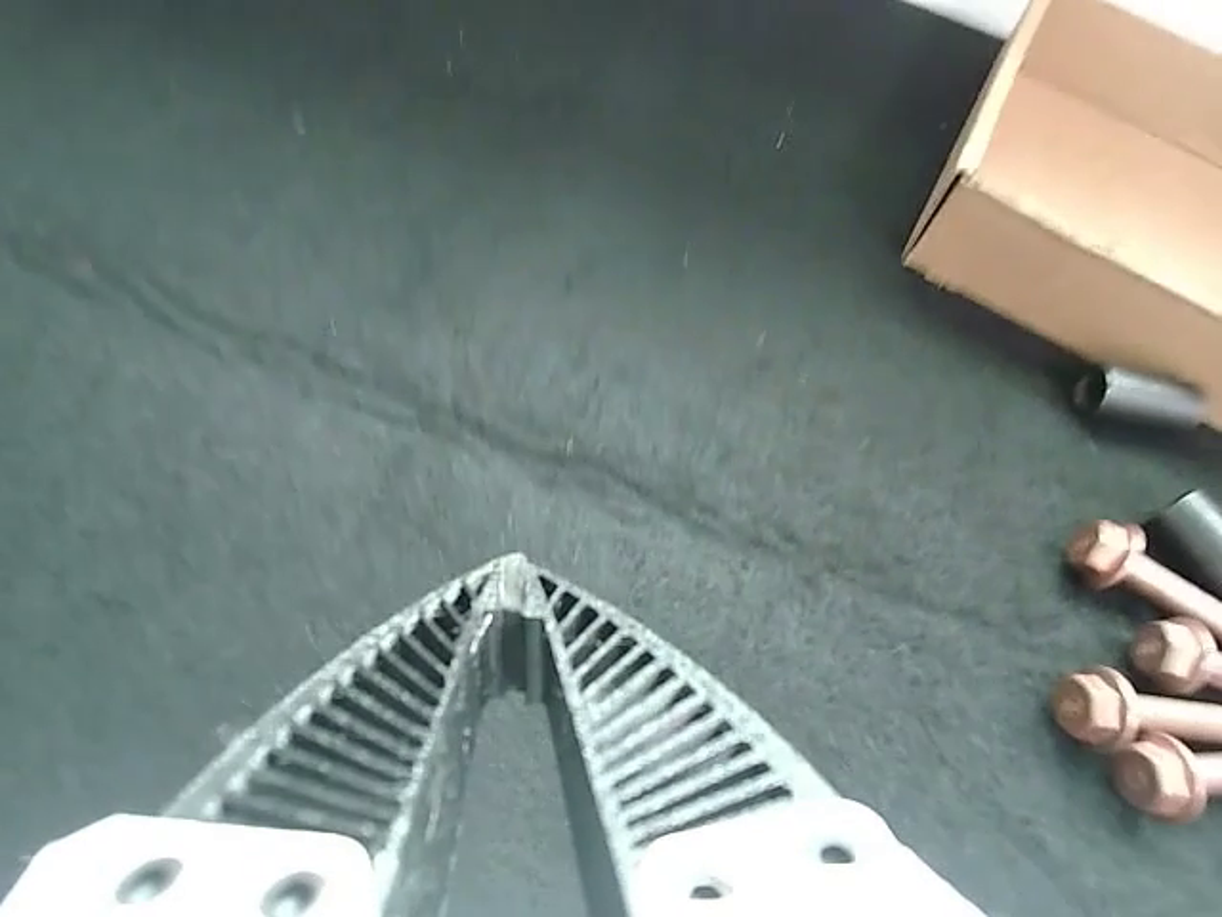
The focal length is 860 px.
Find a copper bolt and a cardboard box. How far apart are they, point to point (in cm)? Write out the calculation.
Copper bolt: at (1159, 774), depth ~ 21.4 cm
Cardboard box: at (1079, 157), depth ~ 34.0 cm
Gap in the image plane ~ 20.0 cm
Depth gap = 34.0 - 21.4 = 12.6 cm
Straight-line distance = sqrt(gap in the image plane**2 + depth gap**2) = sqrt(20.0**2 + 12.6**2) = 23.6 cm
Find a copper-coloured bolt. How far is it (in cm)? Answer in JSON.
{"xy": [1104, 553], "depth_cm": 24.7}
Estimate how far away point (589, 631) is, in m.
0.110
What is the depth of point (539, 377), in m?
0.249
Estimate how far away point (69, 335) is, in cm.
22.3
